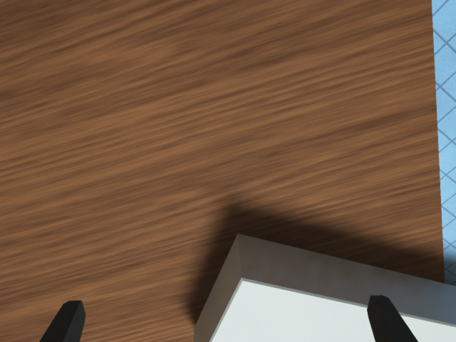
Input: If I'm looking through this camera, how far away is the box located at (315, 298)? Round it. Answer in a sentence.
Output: The camera sees the box located at (315, 298) at a depth of 18 centimeters.
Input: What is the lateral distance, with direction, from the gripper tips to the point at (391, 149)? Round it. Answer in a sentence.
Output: Laterally, the point at (391, 149) lies away from the gripper tips by 7 centimeters to the right.
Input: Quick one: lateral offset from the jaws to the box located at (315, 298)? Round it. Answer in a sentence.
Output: Centering the tool tip on the box located at (315, 298) calls for a sideways translation of 4 centimeters to the right.
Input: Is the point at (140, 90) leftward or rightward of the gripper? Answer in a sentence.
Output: From the hand's current position, the point at (140, 90) is to the left.
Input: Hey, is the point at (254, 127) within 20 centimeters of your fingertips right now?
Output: Yep
